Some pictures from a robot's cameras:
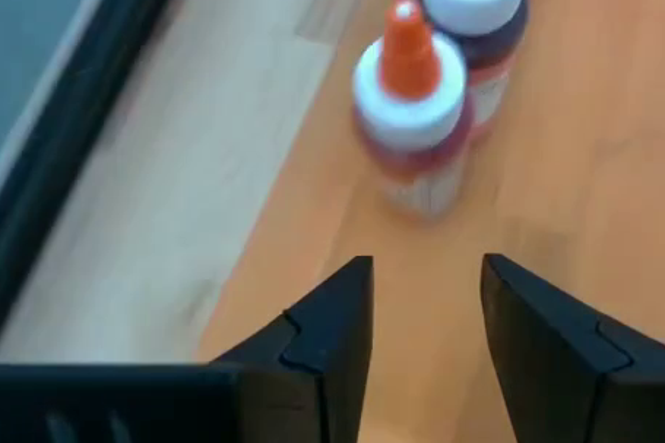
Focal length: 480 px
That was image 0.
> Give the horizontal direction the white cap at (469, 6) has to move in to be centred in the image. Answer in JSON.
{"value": "left"}
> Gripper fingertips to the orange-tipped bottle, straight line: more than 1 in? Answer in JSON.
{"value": true}
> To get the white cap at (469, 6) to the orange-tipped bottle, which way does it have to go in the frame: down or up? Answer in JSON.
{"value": "down"}
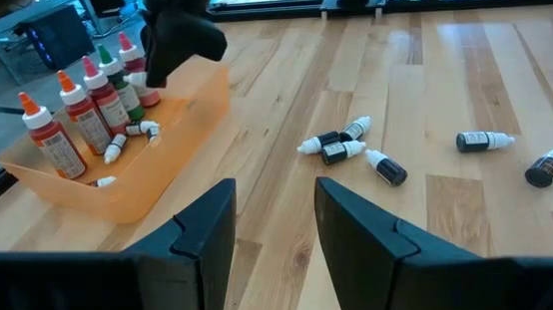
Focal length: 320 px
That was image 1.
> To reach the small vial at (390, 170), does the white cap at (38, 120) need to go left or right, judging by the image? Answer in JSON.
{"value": "right"}
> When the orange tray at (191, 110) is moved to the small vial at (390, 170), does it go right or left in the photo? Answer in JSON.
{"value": "right"}
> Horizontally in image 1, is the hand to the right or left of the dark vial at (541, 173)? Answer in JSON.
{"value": "left"}
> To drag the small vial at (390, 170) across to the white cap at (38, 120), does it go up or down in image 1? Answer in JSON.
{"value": "up"}
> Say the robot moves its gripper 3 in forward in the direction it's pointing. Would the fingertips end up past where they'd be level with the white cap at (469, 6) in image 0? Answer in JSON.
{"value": true}
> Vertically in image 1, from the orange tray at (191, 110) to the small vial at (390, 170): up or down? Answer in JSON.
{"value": "down"}
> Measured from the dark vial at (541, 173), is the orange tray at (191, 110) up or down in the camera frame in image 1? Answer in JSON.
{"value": "up"}
